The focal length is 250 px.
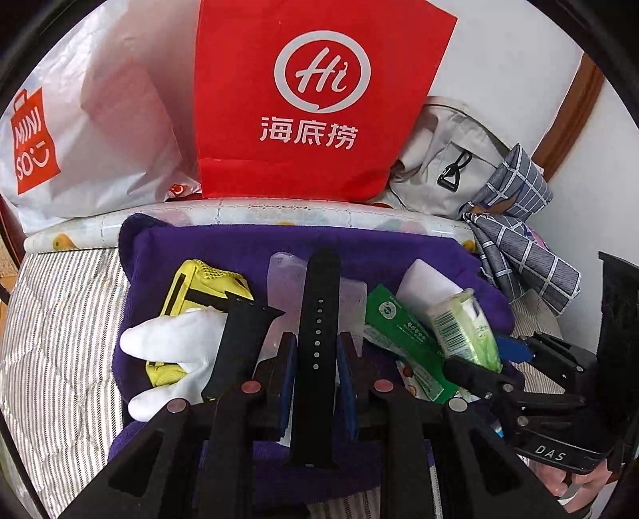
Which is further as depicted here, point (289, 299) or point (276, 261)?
point (276, 261)

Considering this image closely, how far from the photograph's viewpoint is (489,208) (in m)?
0.286

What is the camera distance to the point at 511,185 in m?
0.242

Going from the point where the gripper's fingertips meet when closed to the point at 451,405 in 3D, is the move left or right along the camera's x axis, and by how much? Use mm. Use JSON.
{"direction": "right", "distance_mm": 45}

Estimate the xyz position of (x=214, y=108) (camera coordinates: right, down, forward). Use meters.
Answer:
(-0.092, -0.154, 0.171)

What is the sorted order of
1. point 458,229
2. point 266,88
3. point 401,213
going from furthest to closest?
point 458,229 > point 401,213 > point 266,88

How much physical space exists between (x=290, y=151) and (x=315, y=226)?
0.086 metres

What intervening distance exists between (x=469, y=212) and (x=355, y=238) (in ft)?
0.691

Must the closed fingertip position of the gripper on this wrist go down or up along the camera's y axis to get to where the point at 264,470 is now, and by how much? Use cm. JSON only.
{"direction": "down", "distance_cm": 9.4}

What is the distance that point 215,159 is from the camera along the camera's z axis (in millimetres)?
218

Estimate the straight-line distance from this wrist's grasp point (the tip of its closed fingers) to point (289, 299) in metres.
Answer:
0.060

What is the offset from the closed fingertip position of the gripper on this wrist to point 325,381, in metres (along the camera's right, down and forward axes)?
(0.005, 0.016, -0.018)

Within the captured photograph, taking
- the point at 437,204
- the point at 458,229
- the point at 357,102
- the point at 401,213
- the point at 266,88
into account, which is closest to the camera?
the point at 266,88

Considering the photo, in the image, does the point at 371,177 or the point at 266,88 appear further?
the point at 371,177

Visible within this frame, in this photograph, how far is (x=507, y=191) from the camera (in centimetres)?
25.1

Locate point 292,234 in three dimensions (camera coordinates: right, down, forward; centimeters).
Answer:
(-2.0, -3.7, 21.1)

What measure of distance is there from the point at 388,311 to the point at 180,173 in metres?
0.271

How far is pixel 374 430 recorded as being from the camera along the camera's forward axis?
0.217ft

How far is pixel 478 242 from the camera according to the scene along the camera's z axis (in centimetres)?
28.4

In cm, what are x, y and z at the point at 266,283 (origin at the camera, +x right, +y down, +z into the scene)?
(-4.1, 0.5, 20.6)

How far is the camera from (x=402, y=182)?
0.324m

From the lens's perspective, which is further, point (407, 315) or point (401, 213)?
point (401, 213)

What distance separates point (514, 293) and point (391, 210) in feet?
0.668

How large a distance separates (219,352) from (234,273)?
91mm

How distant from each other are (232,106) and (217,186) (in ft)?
0.316

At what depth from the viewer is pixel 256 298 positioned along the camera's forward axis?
19.8 centimetres

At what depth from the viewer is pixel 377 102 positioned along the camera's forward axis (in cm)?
18.8
